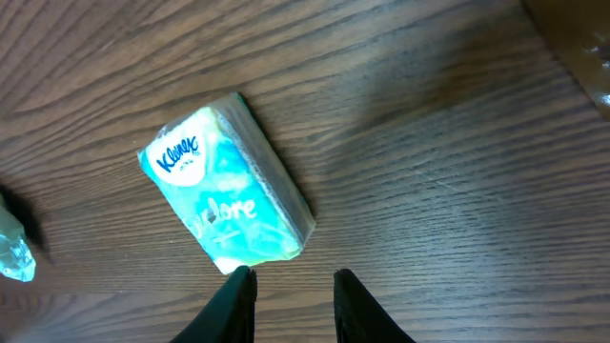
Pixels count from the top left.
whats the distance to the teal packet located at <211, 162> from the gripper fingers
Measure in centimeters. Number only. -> 6.1
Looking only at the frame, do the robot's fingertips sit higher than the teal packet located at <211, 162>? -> no
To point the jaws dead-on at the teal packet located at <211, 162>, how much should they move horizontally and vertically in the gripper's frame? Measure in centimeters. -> left by 3.7, then up by 2.2
